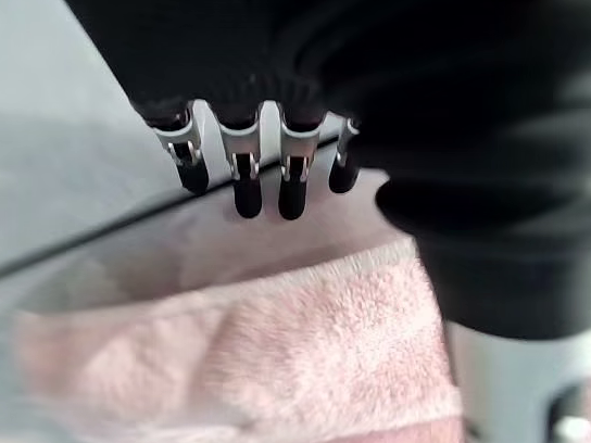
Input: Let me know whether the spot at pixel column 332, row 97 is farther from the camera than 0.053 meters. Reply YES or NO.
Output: YES
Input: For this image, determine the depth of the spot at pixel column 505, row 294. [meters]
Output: I'd say 0.062 meters.
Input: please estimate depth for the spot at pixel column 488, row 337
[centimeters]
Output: I'd estimate 6.9 centimeters.
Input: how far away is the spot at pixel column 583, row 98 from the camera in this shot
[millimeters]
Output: Close to 50 millimeters.
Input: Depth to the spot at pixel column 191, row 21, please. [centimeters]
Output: 6.9 centimeters, roughly.
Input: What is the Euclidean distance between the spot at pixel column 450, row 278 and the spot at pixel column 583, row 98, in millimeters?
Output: It's about 36 millimeters.
